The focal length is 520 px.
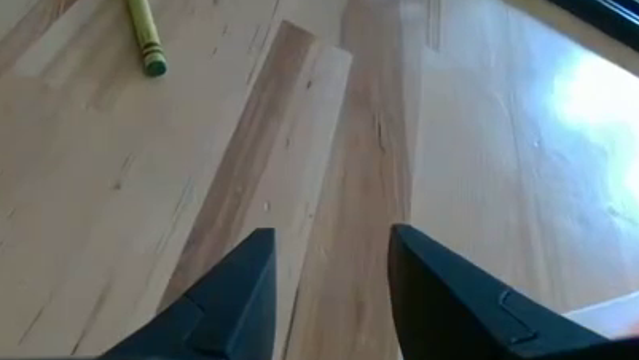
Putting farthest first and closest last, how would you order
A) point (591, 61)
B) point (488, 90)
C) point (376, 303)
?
1. point (591, 61)
2. point (488, 90)
3. point (376, 303)

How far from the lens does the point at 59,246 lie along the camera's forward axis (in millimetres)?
157

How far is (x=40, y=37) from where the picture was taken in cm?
19.6

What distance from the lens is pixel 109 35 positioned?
8.40 inches

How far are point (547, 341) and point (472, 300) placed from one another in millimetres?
12

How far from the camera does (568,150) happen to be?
331 mm

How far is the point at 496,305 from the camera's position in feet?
0.233

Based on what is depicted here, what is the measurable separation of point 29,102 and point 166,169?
5.5cm

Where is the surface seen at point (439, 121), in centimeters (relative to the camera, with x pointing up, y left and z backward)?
(3.2, -6.4, -28.6)

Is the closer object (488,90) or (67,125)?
(67,125)

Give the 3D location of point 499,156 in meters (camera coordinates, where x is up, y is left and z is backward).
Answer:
(0.013, -0.099, -0.294)

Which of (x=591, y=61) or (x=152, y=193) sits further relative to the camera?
(x=591, y=61)

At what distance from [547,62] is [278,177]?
0.881 ft

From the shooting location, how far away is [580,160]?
13.04 inches

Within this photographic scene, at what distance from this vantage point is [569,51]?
1.373ft

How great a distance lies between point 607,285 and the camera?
0.893 feet

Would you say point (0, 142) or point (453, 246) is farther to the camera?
point (453, 246)

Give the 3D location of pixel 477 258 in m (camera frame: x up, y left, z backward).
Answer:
(-0.035, -0.070, -0.240)

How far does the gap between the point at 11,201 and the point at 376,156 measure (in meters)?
0.155

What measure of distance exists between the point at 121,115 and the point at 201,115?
3.3 centimetres

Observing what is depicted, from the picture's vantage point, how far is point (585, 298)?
25.8 centimetres

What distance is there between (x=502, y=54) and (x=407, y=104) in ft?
0.406

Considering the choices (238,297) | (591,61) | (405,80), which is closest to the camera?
(238,297)
